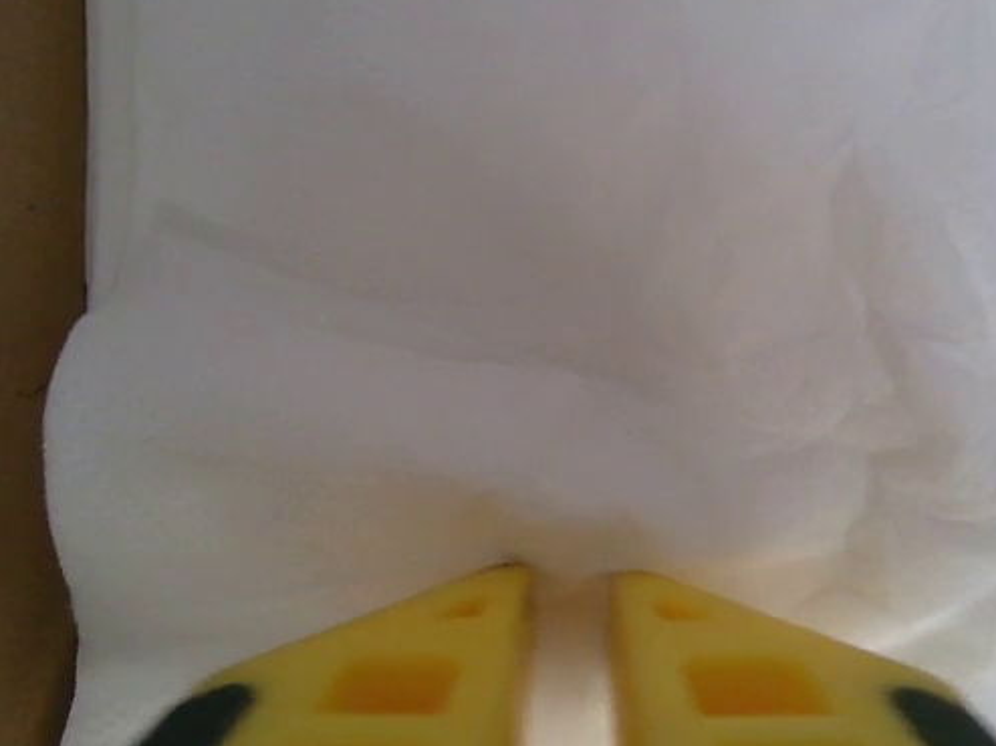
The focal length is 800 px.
Q: Find the left/right offset of the white napkin at (640, 230) relative to the tips of the gripper. (Unit: millimetres)
A: Right: 6 mm.
Q: How big a vertical shift, in the gripper's own frame, aims the gripper at the white napkin at (640, 230), in millimetres?
A: Up: 45 mm.
